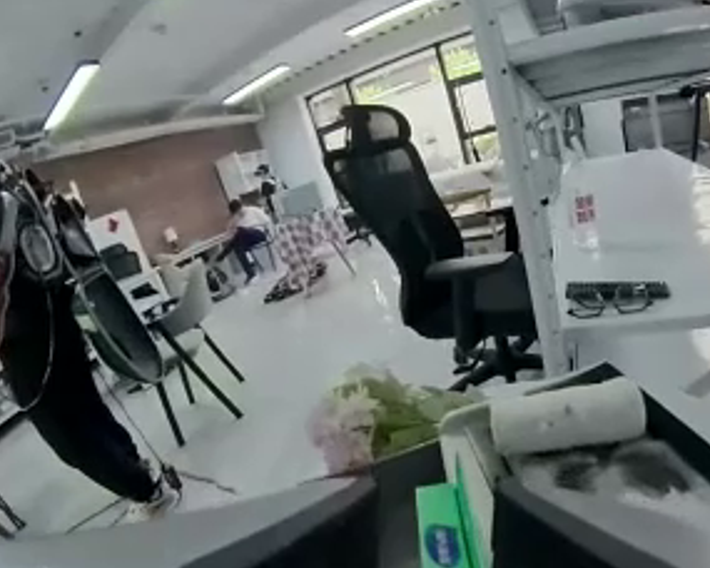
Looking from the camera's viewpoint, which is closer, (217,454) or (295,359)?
(217,454)

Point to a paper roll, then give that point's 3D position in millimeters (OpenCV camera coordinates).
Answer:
[569, 412], at (112, 70, 172)

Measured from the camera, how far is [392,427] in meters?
0.29

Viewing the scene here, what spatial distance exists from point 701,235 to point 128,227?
5381 mm

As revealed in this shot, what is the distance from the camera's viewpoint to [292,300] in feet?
12.73

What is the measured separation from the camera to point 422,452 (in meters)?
0.26

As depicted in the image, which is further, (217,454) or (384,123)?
(217,454)

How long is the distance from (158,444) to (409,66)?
5.16 m

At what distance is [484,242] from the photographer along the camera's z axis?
2.08 meters

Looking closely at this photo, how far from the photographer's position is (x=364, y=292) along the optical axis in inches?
131.46

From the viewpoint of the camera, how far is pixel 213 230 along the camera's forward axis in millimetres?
5682

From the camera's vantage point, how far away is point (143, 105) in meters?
4.76

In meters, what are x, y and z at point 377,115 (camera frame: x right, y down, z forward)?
(0.063, -0.589, 1.264)

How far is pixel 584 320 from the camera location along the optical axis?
53.0 cm

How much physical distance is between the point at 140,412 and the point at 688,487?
312.4 cm

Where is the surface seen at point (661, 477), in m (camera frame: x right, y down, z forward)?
(0.150, 0.100, 0.135)

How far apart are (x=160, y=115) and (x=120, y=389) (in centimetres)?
382.4

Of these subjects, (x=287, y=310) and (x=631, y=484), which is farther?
(x=287, y=310)
